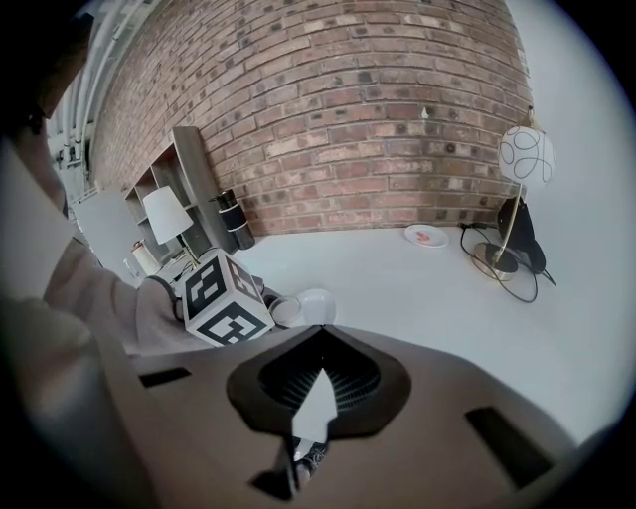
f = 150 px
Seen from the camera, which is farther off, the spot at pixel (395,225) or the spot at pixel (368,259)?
The spot at pixel (395,225).

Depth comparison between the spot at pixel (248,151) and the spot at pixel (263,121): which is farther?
The spot at pixel (248,151).

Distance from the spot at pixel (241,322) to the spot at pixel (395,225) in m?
0.574m.

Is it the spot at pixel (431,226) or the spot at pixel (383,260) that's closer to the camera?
The spot at pixel (383,260).

